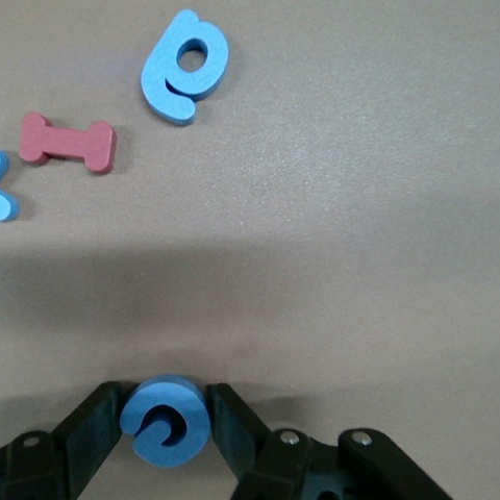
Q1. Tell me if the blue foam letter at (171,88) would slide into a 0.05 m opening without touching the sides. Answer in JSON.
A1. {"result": true}

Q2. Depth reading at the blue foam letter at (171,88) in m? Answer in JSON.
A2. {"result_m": 0.138}

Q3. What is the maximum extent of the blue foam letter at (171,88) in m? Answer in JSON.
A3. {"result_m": 0.034}

